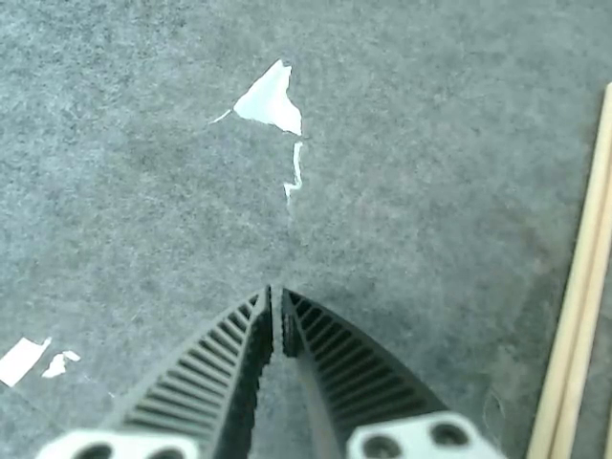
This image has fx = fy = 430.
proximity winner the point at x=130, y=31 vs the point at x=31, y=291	The point at x=31, y=291
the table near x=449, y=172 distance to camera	16.8 centimeters
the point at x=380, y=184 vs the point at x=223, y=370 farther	The point at x=380, y=184
